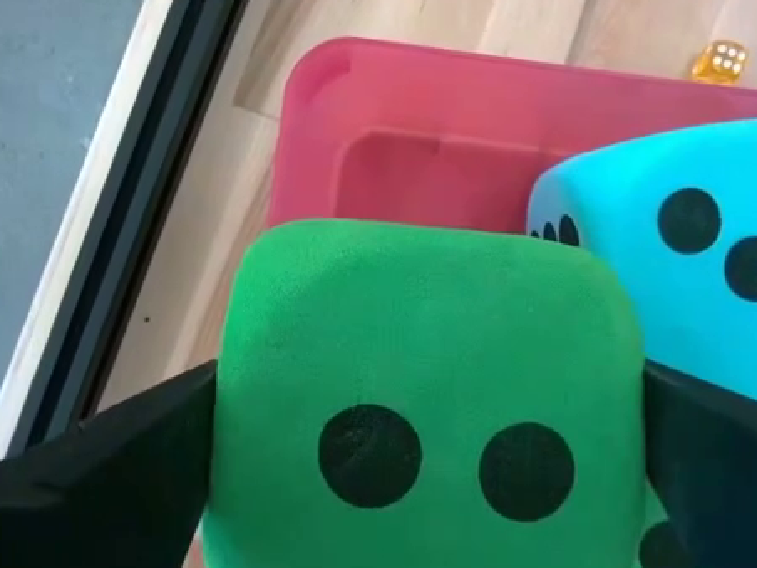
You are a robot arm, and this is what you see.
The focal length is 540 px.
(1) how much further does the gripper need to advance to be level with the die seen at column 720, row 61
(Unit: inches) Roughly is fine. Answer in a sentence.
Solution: In the pointing direction, the distance still to close between the jaws and the die seen at column 720, row 61 is 5 inches.
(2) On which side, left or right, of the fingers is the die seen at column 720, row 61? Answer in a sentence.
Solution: From the hand's current position, the die seen at column 720, row 61 is to the right.
